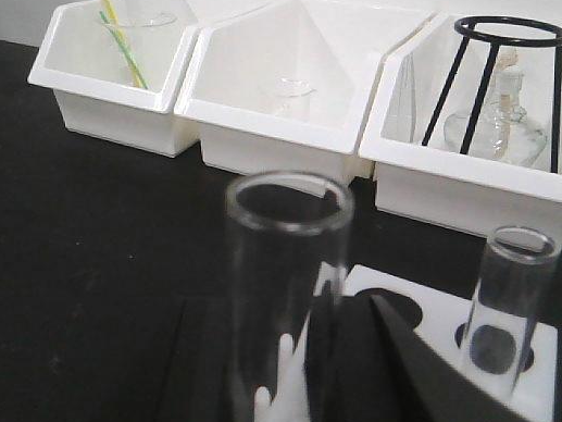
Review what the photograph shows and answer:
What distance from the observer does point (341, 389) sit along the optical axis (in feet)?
0.294

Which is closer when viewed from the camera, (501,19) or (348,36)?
(501,19)

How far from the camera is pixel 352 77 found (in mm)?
587

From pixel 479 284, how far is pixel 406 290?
5.6cm

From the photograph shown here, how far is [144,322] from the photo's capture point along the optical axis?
1.020 feet

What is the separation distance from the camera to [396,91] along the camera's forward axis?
39.8cm

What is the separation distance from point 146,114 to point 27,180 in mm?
112

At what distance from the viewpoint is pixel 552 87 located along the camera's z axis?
1.460 ft

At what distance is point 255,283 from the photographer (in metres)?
0.094

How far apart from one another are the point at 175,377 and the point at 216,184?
0.369 metres

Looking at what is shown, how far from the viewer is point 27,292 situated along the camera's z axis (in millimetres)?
330

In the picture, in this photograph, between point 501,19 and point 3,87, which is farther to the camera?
point 3,87

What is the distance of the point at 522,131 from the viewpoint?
1.431ft

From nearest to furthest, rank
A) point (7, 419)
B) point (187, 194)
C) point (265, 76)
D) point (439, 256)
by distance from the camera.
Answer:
point (7, 419) → point (439, 256) → point (187, 194) → point (265, 76)

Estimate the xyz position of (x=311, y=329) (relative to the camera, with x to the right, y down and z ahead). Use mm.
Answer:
(6, 22, 100)

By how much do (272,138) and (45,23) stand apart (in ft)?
1.727

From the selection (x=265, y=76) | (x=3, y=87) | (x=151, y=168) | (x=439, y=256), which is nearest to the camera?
(x=439, y=256)

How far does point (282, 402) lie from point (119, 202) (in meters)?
0.347

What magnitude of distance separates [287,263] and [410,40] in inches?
15.24

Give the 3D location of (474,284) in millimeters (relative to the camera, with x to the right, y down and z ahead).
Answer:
(124, 47, 352)

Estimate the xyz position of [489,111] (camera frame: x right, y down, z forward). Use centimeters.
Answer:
(16.0, -7.7, 41.6)

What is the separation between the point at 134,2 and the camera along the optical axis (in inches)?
22.43

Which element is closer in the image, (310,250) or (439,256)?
(310,250)
